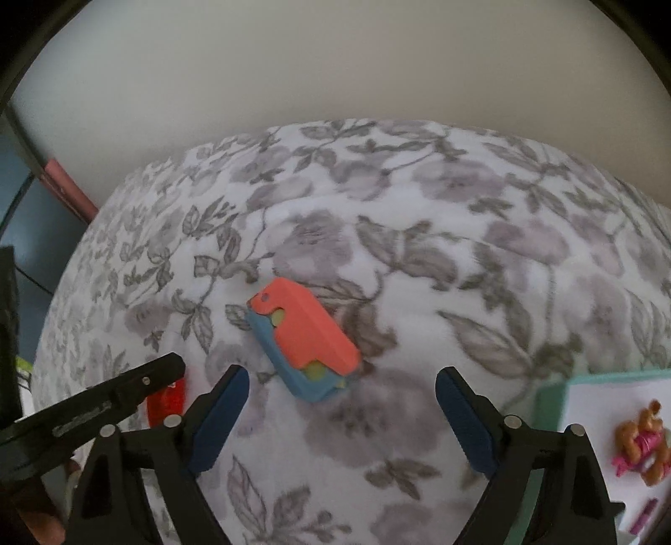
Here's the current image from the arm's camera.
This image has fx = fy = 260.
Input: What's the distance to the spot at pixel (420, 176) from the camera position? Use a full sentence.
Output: From where the picture was taken, the spot at pixel (420, 176) is about 186 millimeters away.
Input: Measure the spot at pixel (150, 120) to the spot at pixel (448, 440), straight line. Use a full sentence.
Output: The vector from the spot at pixel (150, 120) to the spot at pixel (448, 440) has a length of 676 millimeters.
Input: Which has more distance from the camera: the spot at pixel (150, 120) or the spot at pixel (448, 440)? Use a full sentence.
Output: Ranking the spot at pixel (448, 440) and the spot at pixel (150, 120) by depth, the farther comes out as the spot at pixel (150, 120).
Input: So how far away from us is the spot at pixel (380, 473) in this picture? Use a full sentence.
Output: The spot at pixel (380, 473) appears at a camera distance of 107 millimeters.
